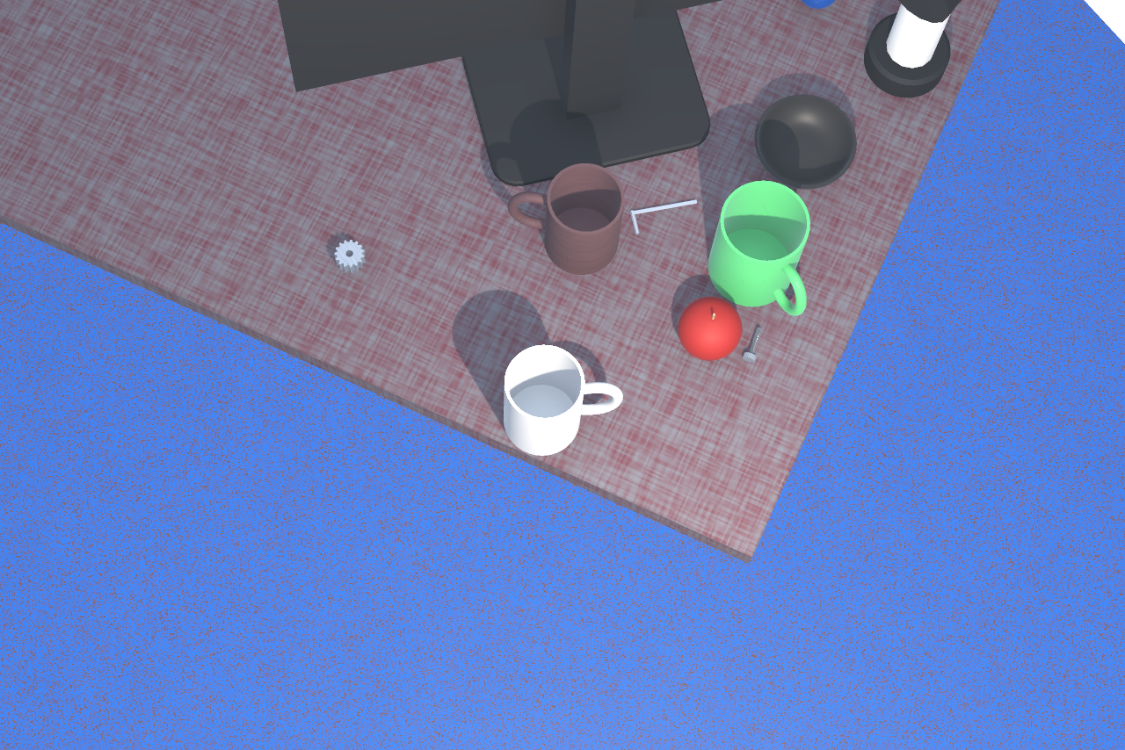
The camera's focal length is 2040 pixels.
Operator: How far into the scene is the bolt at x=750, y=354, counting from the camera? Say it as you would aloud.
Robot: one hundred ninety-two centimetres
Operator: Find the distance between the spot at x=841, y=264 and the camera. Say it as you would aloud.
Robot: one hundred ninety-six centimetres
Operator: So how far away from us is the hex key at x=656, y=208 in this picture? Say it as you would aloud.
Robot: one hundred ninety-seven centimetres
